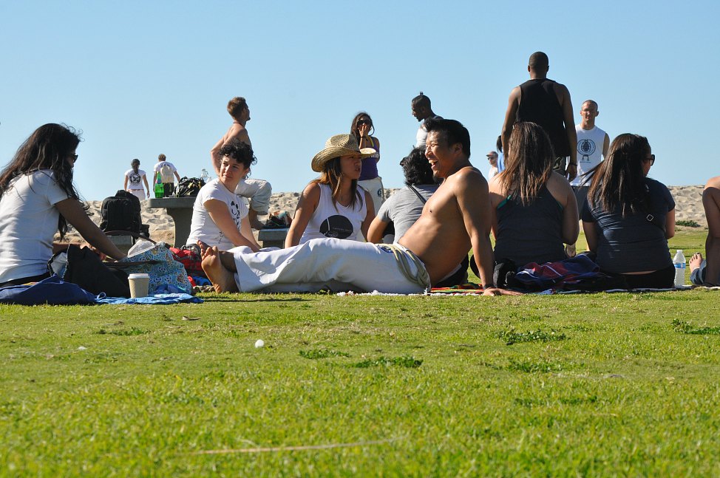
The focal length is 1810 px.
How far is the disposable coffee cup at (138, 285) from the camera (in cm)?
1400.9
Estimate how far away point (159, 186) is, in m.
27.880
